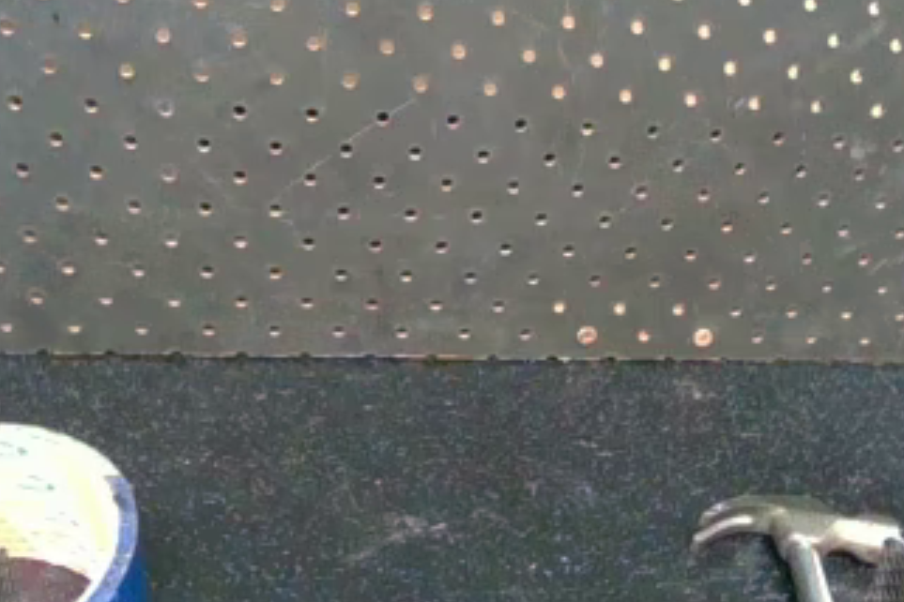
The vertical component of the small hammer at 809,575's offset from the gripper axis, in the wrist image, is 14.6 cm down.
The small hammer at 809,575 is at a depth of 28.8 cm.
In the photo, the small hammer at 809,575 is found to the right of the gripper.
